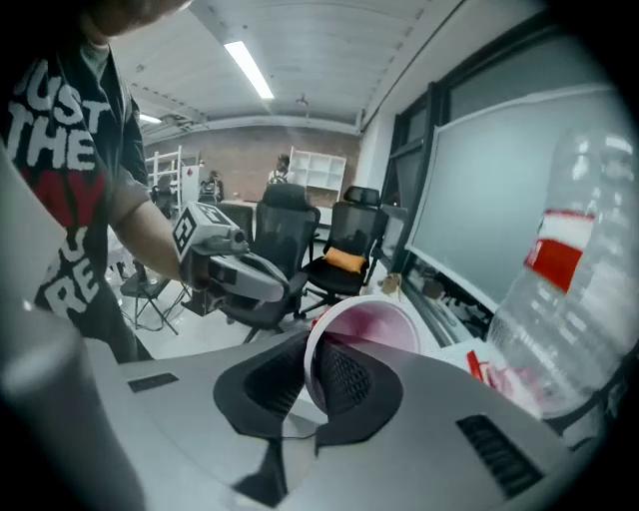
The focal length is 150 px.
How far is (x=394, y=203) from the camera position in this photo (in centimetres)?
194.3

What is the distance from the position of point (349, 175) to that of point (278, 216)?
8.143ft

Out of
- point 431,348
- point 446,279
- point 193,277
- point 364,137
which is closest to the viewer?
point 193,277

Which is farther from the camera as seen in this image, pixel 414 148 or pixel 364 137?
pixel 364 137

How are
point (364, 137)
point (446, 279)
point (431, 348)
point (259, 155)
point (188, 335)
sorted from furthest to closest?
point (259, 155)
point (364, 137)
point (446, 279)
point (188, 335)
point (431, 348)

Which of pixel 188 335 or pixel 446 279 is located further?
pixel 446 279

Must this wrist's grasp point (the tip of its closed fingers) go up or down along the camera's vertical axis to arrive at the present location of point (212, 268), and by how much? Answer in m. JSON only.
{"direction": "up", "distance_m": 0.038}

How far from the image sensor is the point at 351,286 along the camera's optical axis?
106.4cm

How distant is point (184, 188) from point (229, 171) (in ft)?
3.466

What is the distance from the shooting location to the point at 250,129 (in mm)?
2460

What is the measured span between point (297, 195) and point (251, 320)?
2.610 feet

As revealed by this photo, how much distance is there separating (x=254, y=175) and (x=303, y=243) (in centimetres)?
272.8

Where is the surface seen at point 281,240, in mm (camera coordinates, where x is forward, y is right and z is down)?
(1040, -254, -120)

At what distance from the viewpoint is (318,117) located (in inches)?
94.01

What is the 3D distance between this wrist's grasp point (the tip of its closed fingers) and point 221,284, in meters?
0.128

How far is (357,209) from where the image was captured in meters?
1.323

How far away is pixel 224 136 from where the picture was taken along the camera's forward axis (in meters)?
2.461

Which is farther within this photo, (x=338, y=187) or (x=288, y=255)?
(x=338, y=187)

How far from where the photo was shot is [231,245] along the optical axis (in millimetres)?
205

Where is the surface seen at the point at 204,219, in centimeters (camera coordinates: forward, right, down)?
(17.0, -15.0, -5.1)

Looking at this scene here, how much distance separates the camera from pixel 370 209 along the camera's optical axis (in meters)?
1.287

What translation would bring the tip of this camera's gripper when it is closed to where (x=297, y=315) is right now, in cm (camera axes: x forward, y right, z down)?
(119.5, -17.4, 47.9)

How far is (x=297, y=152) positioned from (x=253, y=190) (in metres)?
1.200

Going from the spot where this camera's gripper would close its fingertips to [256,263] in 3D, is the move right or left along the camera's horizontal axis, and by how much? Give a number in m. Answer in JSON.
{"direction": "left", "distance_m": 0.082}

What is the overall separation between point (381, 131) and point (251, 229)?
91.32 inches

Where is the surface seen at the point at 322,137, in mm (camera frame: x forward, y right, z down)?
(2576, 120, -2431)

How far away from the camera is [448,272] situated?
0.860 m
